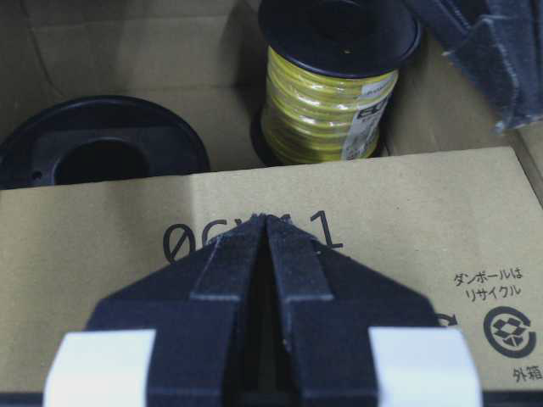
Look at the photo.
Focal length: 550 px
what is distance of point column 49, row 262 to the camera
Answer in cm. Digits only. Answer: 18.7
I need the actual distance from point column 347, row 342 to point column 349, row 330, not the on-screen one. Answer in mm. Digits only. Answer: 3
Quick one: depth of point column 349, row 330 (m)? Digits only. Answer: 0.084
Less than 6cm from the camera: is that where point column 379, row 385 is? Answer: Nope
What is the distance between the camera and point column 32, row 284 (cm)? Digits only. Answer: 18.1
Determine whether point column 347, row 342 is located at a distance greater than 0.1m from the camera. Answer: Nope
